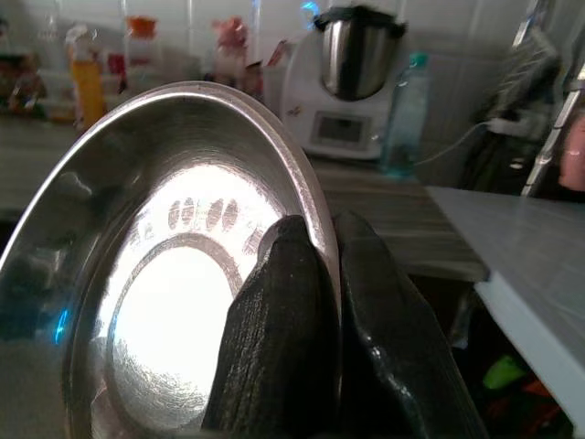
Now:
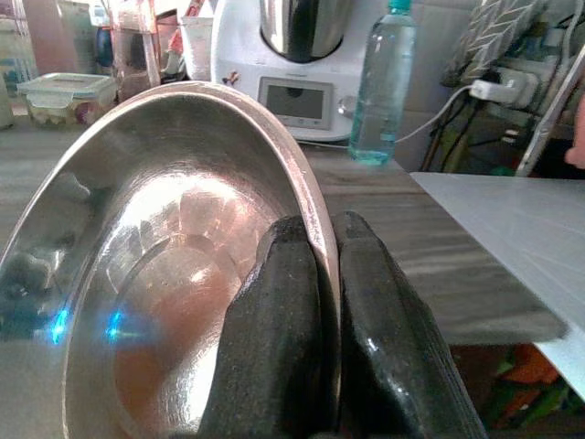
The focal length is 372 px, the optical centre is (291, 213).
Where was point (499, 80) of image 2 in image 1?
[517, 119]
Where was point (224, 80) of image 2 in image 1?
[290, 111]
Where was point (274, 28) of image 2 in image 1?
[331, 76]
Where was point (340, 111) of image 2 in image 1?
[374, 137]
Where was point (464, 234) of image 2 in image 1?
[447, 224]
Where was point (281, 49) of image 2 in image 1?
[334, 91]
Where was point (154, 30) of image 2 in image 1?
[244, 76]
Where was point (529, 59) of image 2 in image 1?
[546, 102]
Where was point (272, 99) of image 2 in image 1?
[324, 127]
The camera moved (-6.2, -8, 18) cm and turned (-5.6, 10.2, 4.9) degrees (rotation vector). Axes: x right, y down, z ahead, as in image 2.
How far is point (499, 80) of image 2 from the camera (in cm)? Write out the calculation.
In image 1: (517, 119)
Lens distortion: small
Corrected for the turn = (517, 119) rotated by (5.6, -10.2, -4.9) degrees = (430, 73)
Parallax in x = 430 - 499 = -69 px
Pixels from centre = 430 - 291 = 139 px
Depth = (focal length × move right - pixels from centre × move ahead) / parallax = (372 × (-6.2) - 139 × 18) / (-69) = (-2306.4 - 2502) / (-69) = -4808.4 / (-69) = 69.7 cm
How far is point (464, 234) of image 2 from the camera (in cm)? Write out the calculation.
In image 1: (447, 224)
Lens distortion: small
Corrected for the turn = (447, 224) rotated by (5.6, -10.2, -4.9) degrees = (373, 178)
Parallax in x = 373 - 464 = -91 px
Pixels from centre = 373 - 291 = 82 px
Depth = (focal length × move right - pixels from centre × move ahead) / parallax = (372 × (-6.2) - 82 × 18) / (-91) = (-2306.4 - 1476) / (-91) = -3782.4 / (-91) = 41.6 cm
